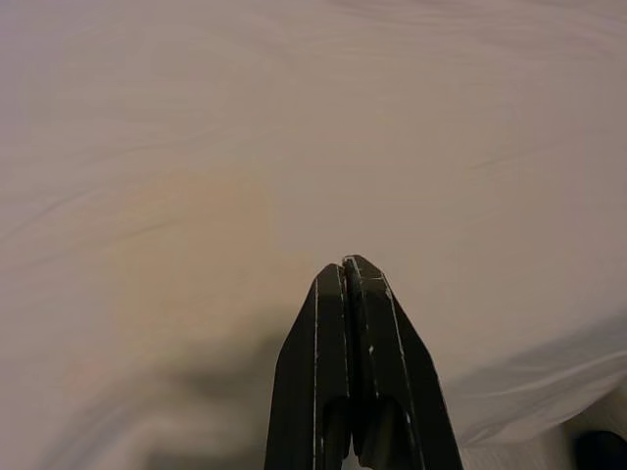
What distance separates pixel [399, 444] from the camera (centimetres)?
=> 6.4
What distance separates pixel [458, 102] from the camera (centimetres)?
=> 24.5
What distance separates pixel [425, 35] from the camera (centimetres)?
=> 28.0
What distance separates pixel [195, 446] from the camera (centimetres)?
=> 15.5
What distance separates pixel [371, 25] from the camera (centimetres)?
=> 28.3
